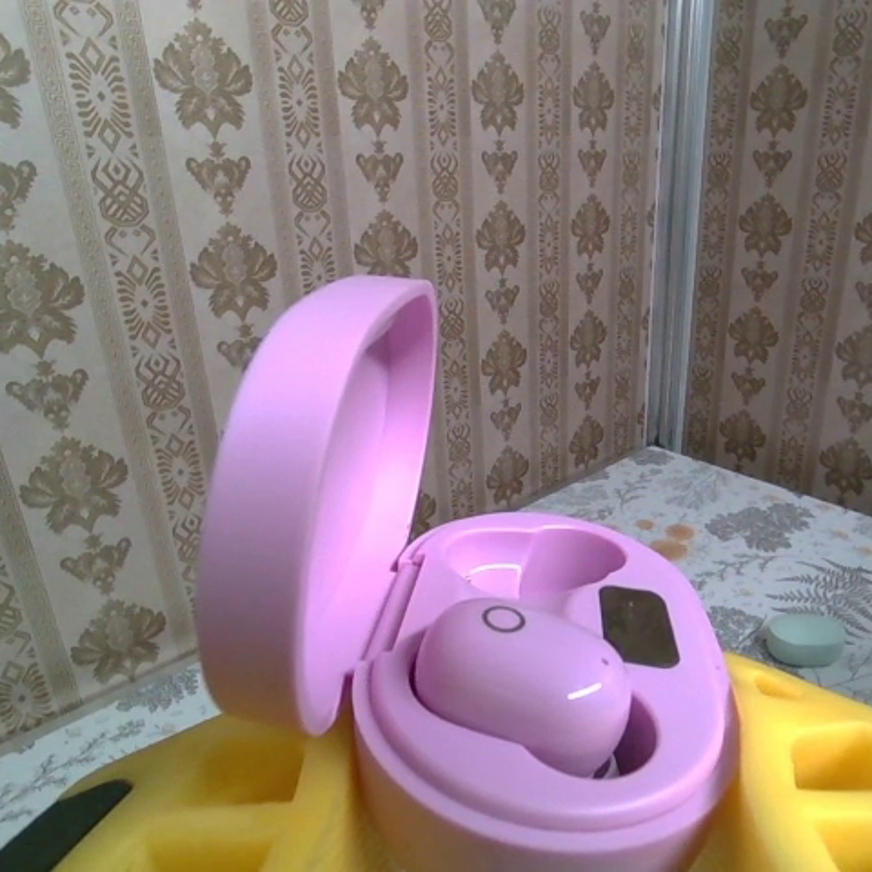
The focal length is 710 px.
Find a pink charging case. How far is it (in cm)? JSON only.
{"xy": [313, 422], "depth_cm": 5.1}
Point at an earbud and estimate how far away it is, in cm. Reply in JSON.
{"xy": [515, 673], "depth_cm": 6.3}
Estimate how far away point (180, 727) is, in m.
0.501
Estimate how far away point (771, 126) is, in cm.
80.3
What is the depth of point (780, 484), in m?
0.923
